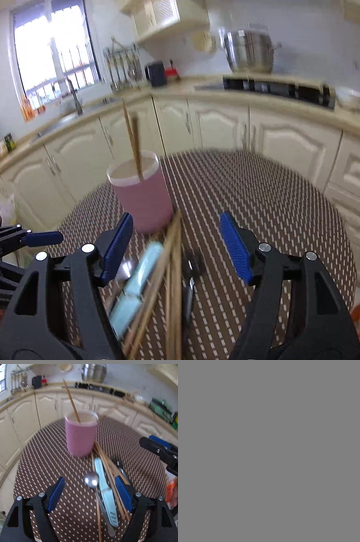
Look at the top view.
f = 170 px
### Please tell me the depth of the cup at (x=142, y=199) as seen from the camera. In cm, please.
23.4 centimeters

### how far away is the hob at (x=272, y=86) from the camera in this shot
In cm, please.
60.5 centimeters

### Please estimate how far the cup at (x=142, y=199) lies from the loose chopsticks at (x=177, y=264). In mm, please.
102 millimeters

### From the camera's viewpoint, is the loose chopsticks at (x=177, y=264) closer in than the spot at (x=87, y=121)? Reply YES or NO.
YES

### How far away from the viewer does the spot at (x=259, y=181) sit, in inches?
12.5 inches

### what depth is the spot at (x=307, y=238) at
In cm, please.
19.5 centimeters

